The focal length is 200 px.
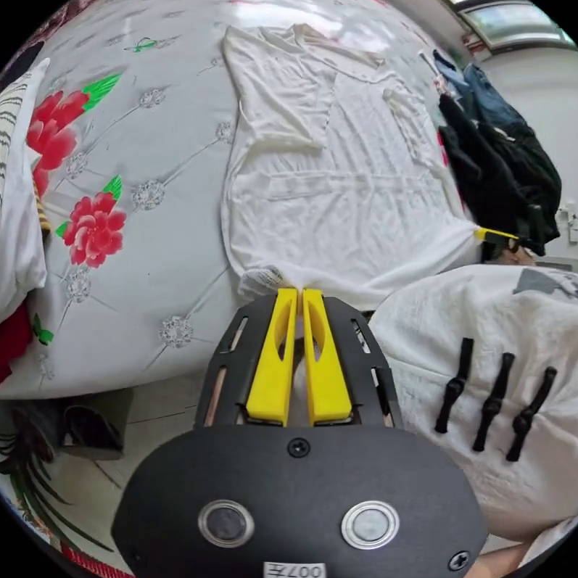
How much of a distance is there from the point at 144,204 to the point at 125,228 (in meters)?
0.029

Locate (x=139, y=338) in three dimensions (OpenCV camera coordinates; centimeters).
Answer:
(-14.3, 4.6, 16.1)

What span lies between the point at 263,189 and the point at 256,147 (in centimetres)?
5.3

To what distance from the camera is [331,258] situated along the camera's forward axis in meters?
0.239

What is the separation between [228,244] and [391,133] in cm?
34.8

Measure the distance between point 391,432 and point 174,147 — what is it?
0.873 feet

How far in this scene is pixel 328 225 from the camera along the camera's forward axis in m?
0.238

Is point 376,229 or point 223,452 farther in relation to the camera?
point 376,229

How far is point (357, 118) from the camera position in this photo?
0.800ft

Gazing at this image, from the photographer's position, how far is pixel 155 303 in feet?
0.546

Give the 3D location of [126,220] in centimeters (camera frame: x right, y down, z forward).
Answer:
(-15.5, -6.5, 15.2)

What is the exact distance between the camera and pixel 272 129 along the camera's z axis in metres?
0.199

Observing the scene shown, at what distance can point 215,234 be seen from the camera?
7.36 inches

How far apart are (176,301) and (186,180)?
117 mm

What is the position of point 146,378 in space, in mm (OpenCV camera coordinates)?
(-153, 94, 175)

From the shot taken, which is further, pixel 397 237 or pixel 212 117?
pixel 397 237

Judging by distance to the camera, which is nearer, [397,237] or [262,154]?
[262,154]

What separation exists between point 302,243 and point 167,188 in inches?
6.06

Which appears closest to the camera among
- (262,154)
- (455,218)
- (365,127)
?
(262,154)

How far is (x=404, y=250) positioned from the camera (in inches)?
11.57

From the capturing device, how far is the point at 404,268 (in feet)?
0.940

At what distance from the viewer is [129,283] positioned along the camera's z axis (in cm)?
15.5

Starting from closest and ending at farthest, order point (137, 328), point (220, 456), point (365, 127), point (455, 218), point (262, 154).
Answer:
1. point (220, 456)
2. point (137, 328)
3. point (262, 154)
4. point (365, 127)
5. point (455, 218)
